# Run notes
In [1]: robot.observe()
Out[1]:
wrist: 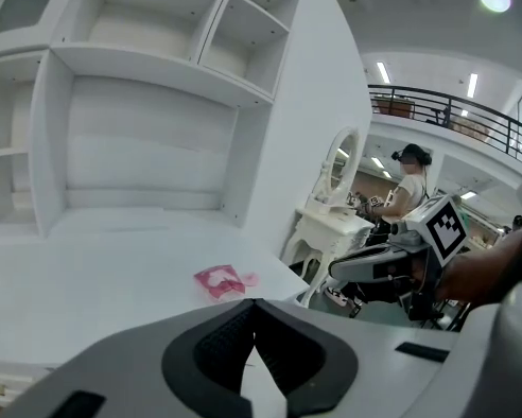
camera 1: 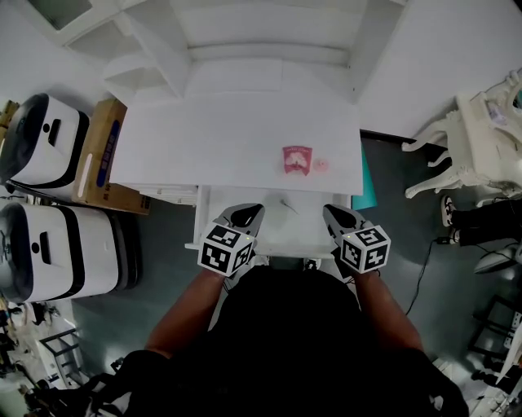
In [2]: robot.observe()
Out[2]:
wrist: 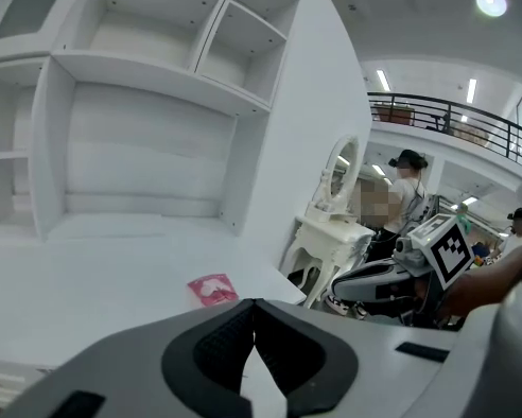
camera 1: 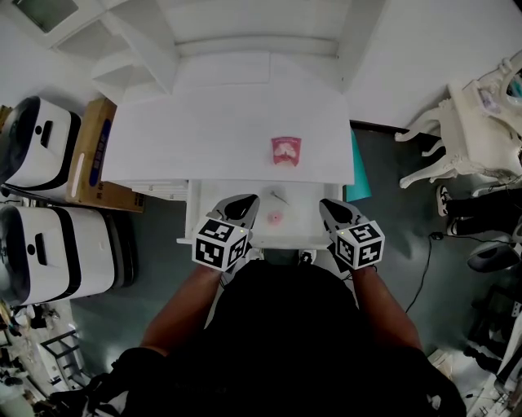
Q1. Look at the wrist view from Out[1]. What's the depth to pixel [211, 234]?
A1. It's roughly 55.8 centimetres from the lens.

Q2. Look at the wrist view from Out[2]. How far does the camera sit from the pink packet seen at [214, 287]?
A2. About 30.3 centimetres from the camera.

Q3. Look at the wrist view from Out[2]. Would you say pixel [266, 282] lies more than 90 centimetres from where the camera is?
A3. nope

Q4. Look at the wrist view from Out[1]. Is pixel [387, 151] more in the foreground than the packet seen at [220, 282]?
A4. nope

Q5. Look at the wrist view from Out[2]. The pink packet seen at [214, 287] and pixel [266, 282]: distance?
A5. Estimated: 17.6 centimetres.

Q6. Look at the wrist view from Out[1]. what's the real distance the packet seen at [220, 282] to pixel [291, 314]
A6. About 26.3 centimetres apart.

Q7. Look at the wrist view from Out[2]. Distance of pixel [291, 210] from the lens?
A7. The camera is 124.1 centimetres from pixel [291, 210].

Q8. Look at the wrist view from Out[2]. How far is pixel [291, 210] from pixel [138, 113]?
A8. I'd say 110.7 centimetres.

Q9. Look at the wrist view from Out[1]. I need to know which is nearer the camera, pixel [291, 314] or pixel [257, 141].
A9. Pretty sure it's pixel [291, 314].

